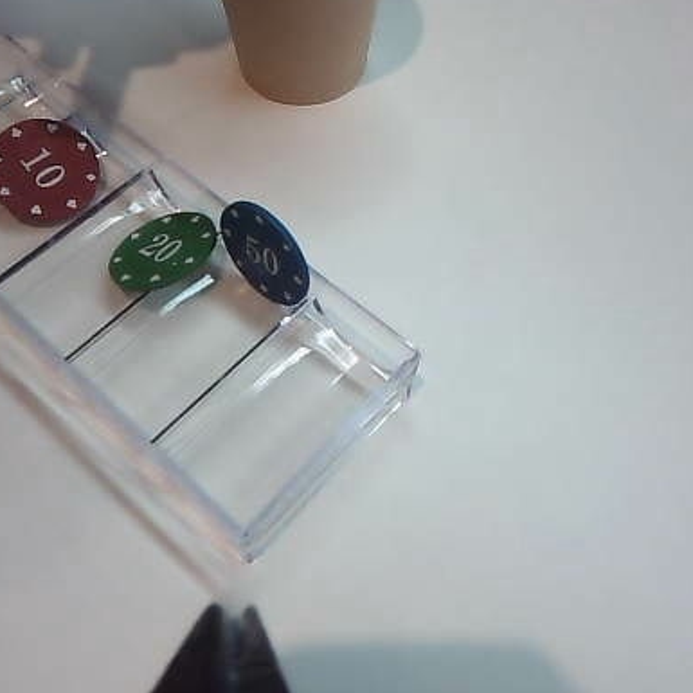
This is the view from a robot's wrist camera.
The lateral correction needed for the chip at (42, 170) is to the left.
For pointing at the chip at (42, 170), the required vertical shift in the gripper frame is down.
